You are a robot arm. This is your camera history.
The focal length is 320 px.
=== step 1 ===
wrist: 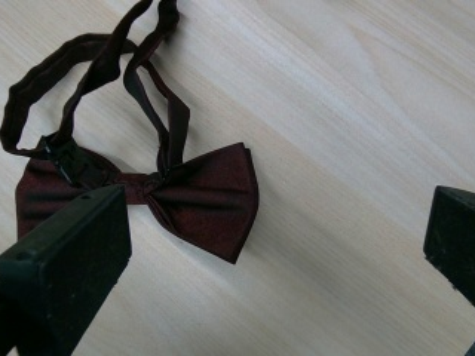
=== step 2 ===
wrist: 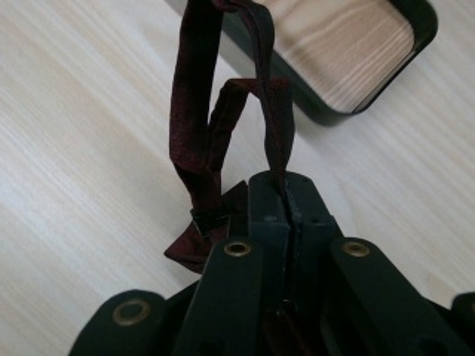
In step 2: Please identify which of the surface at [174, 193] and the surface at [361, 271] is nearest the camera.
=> the surface at [361, 271]
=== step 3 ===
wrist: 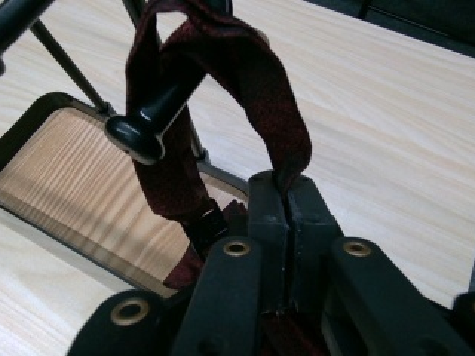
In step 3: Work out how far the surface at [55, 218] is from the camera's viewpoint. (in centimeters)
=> approximately 25.1 centimetres
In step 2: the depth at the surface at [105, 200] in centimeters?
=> approximately 19.3 centimetres
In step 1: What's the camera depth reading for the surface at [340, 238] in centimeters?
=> approximately 16.3 centimetres
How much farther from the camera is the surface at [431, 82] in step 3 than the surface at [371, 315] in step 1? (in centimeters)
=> 14.3 centimetres
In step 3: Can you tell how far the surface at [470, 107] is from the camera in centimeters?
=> approximately 29.0 centimetres
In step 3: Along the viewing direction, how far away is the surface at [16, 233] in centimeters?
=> approximately 25.5 centimetres
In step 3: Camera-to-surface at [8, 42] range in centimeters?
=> approximately 8.3 centimetres
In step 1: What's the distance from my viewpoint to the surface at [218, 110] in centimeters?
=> approximately 17.2 centimetres
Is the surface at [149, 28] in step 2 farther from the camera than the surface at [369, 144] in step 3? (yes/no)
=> no
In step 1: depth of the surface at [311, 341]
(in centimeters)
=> approximately 16.1 centimetres
